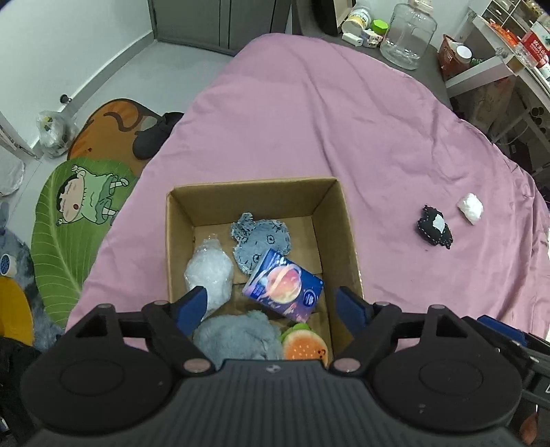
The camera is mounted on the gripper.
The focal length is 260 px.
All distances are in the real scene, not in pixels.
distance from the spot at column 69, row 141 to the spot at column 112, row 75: 0.46 metres
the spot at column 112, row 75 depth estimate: 0.94 metres
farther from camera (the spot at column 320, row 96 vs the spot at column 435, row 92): the spot at column 435, row 92
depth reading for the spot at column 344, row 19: 0.53 metres
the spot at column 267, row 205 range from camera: 0.26 metres
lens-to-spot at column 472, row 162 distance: 0.39 metres
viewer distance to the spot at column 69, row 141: 0.77 metres
